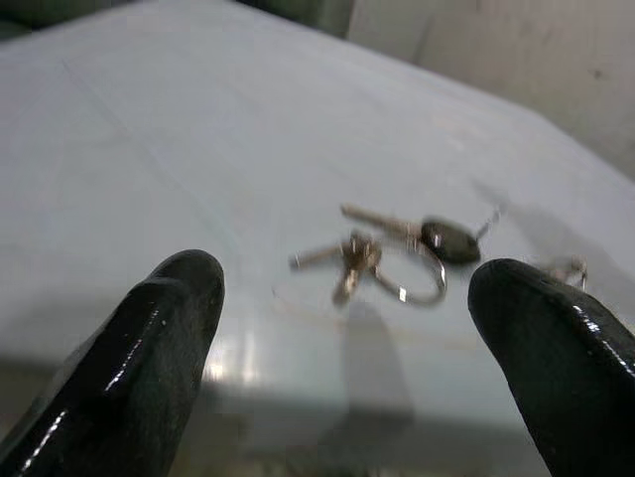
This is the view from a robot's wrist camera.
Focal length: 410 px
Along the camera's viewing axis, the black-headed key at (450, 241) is 0.213m out.
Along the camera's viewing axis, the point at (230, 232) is 0.172m out.
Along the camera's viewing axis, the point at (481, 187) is 0.336m out.
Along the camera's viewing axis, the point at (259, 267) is 0.161m out.
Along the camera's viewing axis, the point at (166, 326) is 0.066m out.
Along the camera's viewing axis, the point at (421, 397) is 0.138m out.
